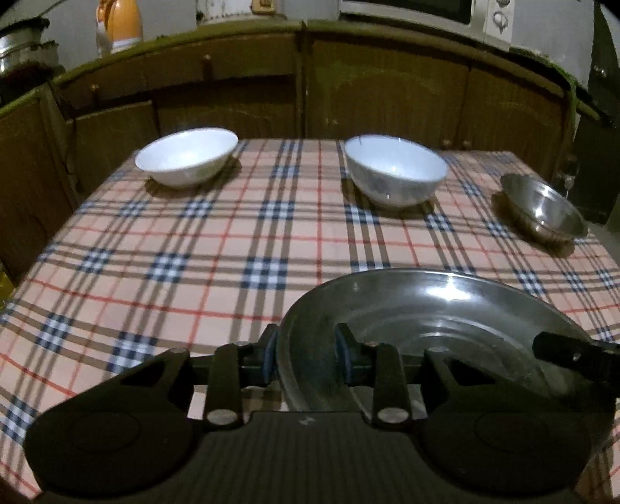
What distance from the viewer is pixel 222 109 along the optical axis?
578 mm

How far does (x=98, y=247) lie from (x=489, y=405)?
0.359 metres

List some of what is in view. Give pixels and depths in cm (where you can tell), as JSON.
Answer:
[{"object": "small white bowl", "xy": [186, 157], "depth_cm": 38.1}, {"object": "tablecloth", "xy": [193, 252], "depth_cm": 27.1}, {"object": "steel bowl", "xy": [542, 209], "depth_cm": 34.4}, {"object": "larger white bowl", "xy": [395, 174]}, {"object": "large steel plate", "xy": [434, 310], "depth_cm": 19.6}]

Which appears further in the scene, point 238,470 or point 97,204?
point 97,204

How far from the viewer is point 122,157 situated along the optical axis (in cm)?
64.1

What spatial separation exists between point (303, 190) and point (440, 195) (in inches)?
7.55

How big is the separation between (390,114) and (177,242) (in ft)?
1.719

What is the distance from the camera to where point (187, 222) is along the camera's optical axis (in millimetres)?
304

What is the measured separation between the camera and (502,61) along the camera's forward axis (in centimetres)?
42.3

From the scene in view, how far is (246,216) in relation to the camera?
1.027 feet

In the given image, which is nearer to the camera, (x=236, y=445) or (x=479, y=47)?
(x=236, y=445)

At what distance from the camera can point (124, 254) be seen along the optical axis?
0.263m

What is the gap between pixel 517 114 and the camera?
0.504 m

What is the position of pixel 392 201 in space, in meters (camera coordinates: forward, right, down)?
(0.300, 0.090, -0.068)

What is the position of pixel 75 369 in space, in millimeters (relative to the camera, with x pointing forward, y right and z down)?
(166, -191, 86)

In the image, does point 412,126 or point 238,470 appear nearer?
point 238,470

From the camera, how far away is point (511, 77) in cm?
44.5

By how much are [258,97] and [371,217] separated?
1.441ft
